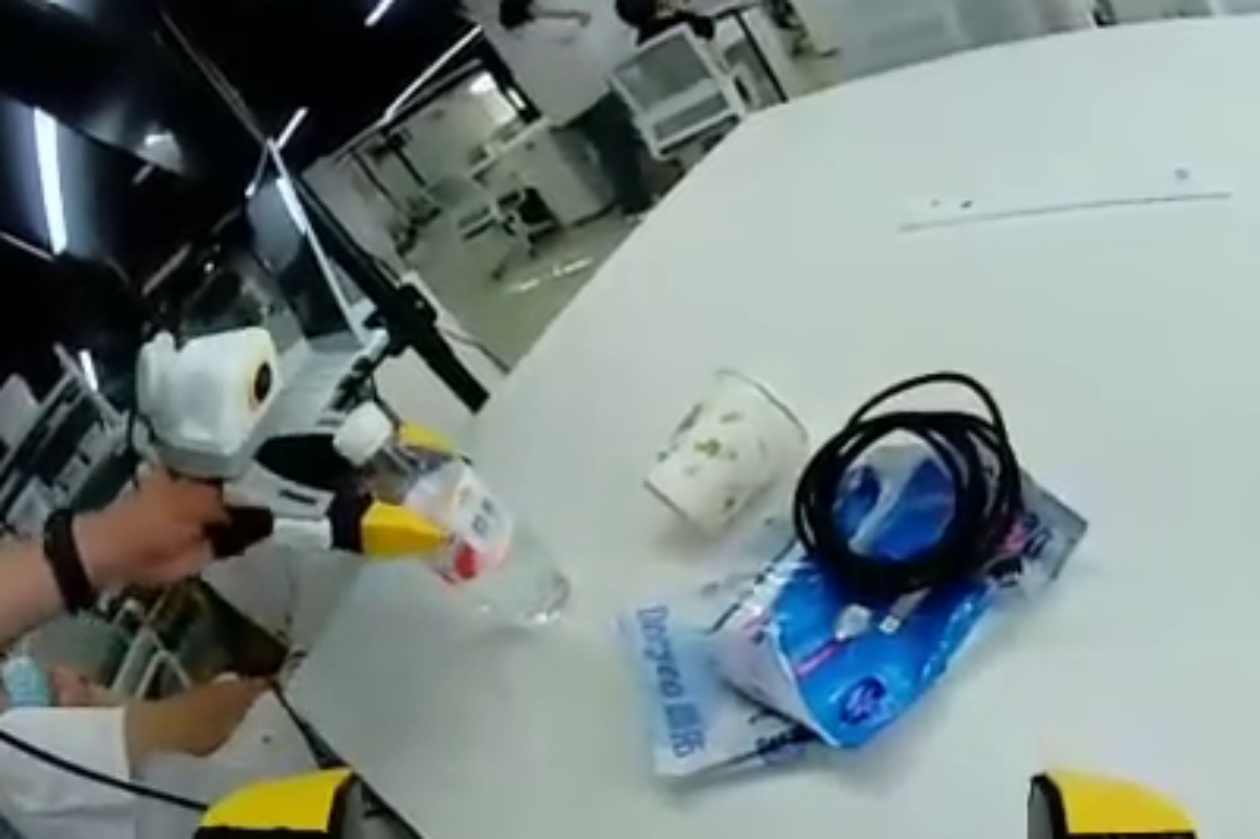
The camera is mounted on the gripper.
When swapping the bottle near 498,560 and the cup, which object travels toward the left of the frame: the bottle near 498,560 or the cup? the cup
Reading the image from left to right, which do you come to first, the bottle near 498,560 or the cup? the bottle
